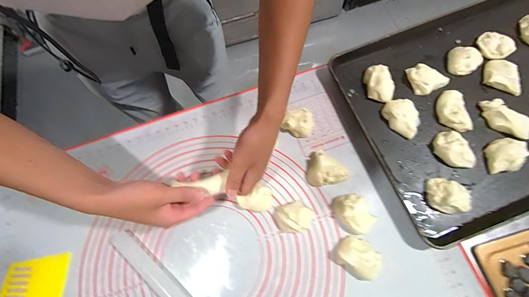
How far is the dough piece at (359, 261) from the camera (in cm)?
39.7
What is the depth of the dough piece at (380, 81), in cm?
49.4
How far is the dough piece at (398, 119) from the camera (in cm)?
47.1
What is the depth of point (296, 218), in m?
0.404
